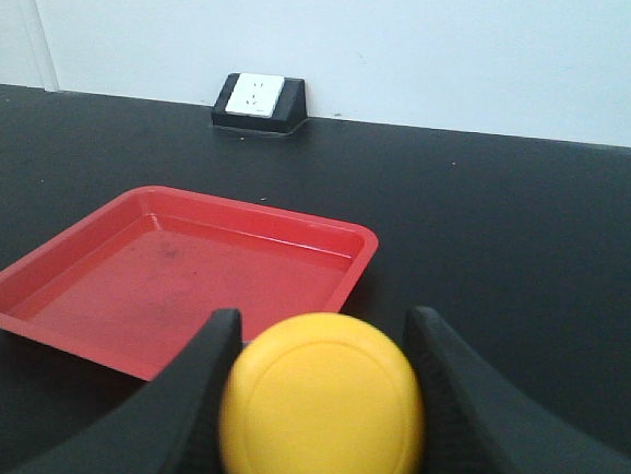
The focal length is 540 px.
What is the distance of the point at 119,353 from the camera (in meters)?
0.484

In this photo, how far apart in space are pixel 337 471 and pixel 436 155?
29.85 inches

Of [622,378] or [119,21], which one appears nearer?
[622,378]

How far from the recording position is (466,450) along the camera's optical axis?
77 millimetres

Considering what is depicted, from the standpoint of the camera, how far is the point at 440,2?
80.0 cm

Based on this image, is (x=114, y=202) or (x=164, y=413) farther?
(x=114, y=202)

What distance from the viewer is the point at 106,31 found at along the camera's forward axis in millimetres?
1043

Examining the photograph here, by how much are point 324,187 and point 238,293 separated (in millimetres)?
248

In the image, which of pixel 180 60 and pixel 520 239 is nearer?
pixel 520 239

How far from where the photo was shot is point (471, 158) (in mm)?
800

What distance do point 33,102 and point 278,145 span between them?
1.909 ft

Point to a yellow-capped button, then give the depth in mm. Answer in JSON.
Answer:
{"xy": [321, 401], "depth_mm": 104}

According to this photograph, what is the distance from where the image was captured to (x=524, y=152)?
81.1cm

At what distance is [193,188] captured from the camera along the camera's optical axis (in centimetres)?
75.3

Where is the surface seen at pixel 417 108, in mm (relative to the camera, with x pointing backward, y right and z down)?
(-901, 172, -217)

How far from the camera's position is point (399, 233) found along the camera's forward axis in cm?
63.6

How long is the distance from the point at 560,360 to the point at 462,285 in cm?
12.0

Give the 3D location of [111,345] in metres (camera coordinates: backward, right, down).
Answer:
(-0.492, -0.182, 0.097)
